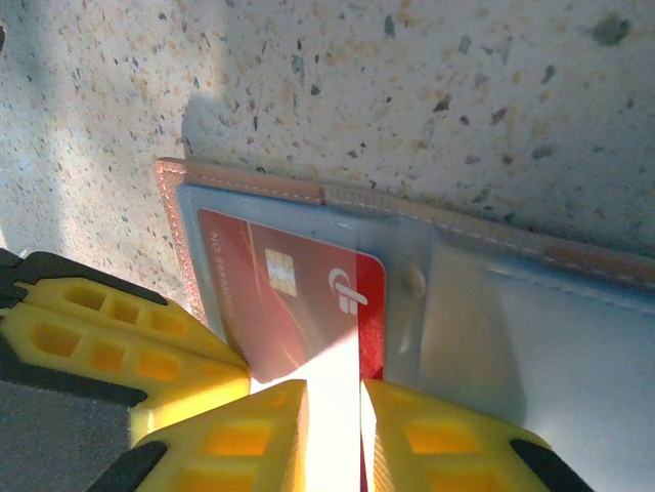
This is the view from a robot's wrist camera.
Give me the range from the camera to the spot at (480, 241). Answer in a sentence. The distance between the lens and the spot at (480, 241) is 0.067 m.
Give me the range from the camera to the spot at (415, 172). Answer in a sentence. The distance between the lens and the spot at (415, 172) is 0.073 m.
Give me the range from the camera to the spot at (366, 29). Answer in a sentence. The distance between the lens and the spot at (366, 29) is 0.067 m.
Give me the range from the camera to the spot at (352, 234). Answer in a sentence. The distance between the lens and the spot at (352, 234) is 0.076 m.
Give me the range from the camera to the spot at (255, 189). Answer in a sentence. The distance between the lens and the spot at (255, 189) is 0.096 m.
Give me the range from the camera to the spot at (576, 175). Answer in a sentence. The distance between the lens and the spot at (576, 175) is 0.058 m.
